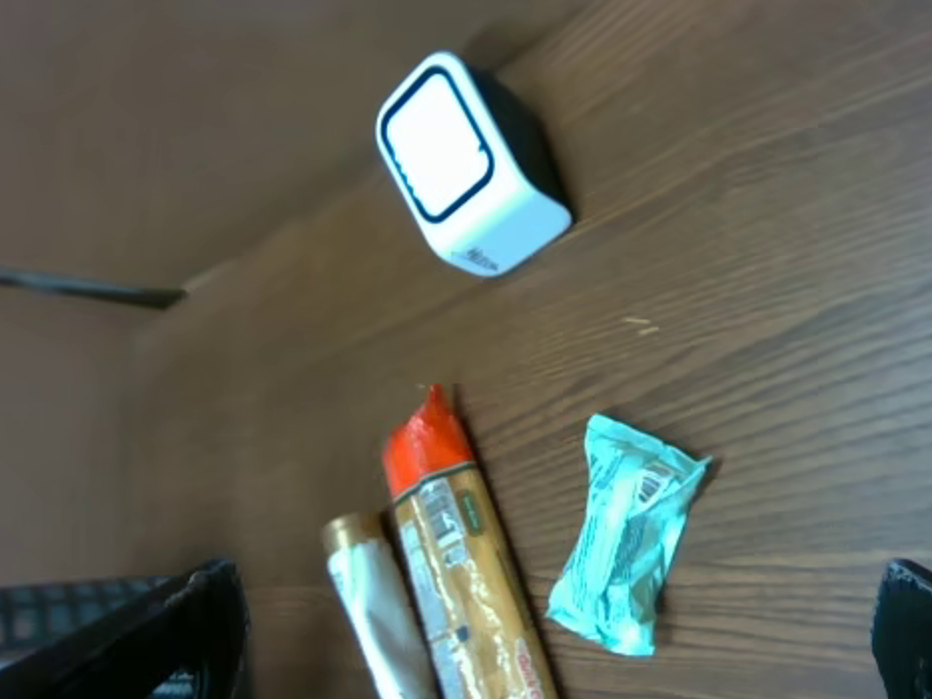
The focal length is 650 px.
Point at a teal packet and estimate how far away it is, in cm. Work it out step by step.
Location: (645, 478)
Endpoints: (591, 639), (650, 438)
Apparent size = sqrt((650 - 591)^2 + (639 - 438)^2) = 209 px
Physical size: about 12.0 cm
Distance from the camera = focal length * physical size / apparent size = 650 * 12.0 / 209 = 37.3 cm
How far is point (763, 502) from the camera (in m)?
0.34
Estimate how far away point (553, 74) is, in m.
0.47
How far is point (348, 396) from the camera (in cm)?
59.9
